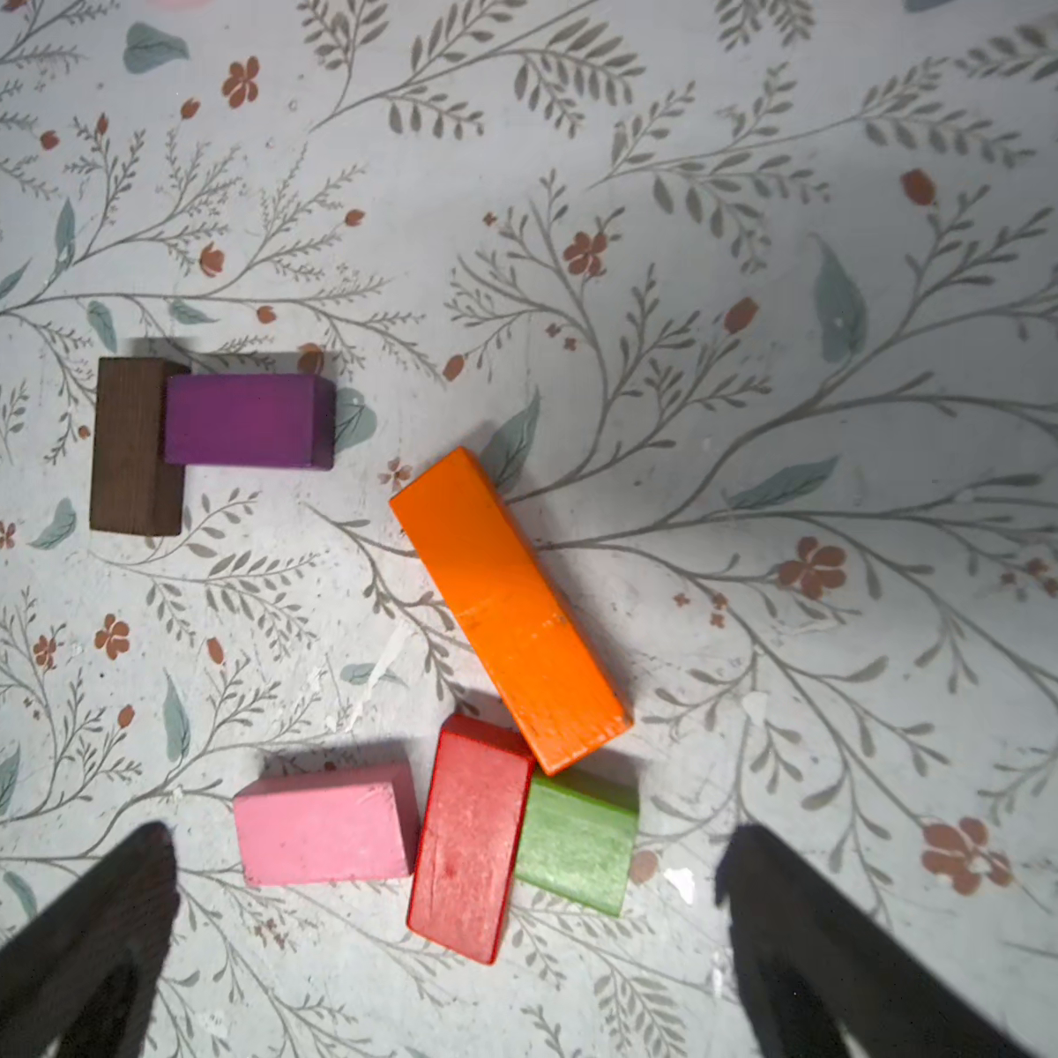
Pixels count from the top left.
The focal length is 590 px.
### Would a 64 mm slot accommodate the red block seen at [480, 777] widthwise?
yes

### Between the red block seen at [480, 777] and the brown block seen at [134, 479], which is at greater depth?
The brown block sits farther back.

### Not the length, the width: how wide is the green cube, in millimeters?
Looks like 31 mm.

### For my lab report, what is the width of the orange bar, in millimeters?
About 28 mm.

